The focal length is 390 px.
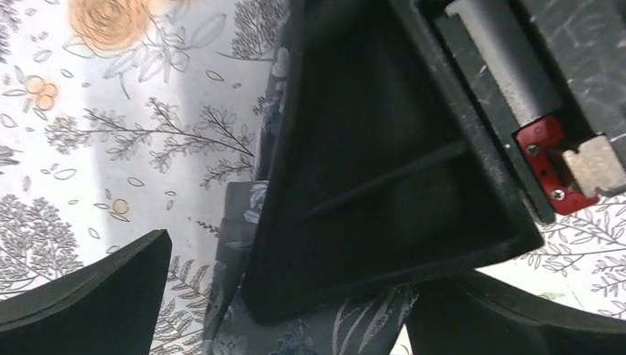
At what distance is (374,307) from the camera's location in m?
0.111

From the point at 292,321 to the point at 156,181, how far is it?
0.336 ft

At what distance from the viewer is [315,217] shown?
0.333ft

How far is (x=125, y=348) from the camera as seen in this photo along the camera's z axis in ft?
0.339

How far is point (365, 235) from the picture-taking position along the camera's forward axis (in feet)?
0.323

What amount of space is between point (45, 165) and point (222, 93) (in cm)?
9.4

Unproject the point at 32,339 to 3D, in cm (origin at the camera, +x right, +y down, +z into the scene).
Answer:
(-5.0, 2.9, 6.4)

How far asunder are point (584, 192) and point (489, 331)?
33 mm

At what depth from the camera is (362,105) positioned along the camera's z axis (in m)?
0.092

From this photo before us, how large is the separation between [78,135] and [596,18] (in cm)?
19.5

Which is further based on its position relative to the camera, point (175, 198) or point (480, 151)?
point (175, 198)

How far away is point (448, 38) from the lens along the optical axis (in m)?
0.077

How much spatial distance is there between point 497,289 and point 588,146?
0.040 meters

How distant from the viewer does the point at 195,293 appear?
18.1cm

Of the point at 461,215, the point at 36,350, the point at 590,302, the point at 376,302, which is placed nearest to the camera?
the point at 36,350

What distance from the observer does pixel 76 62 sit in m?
0.179

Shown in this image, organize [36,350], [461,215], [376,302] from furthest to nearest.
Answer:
[376,302], [461,215], [36,350]

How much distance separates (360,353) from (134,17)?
17.2 cm

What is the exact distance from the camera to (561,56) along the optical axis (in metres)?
0.067

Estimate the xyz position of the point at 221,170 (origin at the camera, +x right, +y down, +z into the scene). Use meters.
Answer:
(-0.043, -0.003, 0.179)

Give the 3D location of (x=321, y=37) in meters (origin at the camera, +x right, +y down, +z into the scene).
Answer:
(0.002, -0.031, 0.087)

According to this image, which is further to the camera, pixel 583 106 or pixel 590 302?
pixel 590 302

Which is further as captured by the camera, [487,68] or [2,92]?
[2,92]
